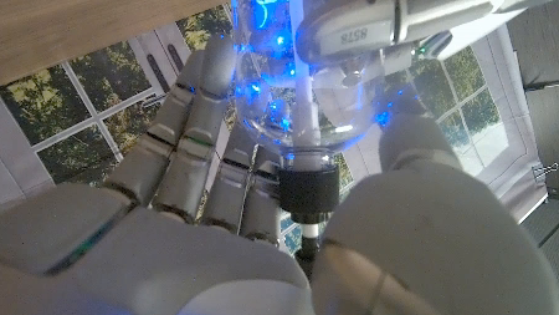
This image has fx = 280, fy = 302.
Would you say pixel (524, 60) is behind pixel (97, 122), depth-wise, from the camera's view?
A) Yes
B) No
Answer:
A
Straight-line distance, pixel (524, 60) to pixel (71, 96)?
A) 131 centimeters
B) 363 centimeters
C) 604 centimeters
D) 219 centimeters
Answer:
D
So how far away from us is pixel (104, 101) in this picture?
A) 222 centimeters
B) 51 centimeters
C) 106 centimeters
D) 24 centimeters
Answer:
B
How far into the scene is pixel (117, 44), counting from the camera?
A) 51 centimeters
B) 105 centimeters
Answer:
A
